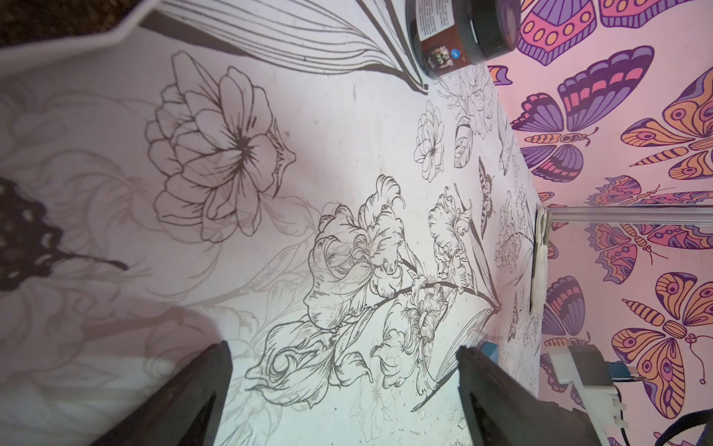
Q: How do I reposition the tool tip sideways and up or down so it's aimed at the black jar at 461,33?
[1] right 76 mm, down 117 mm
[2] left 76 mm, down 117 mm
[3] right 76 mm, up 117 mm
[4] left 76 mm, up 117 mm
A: [3] right 76 mm, up 117 mm
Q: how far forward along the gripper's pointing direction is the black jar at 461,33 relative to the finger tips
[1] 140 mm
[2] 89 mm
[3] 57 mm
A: [1] 140 mm
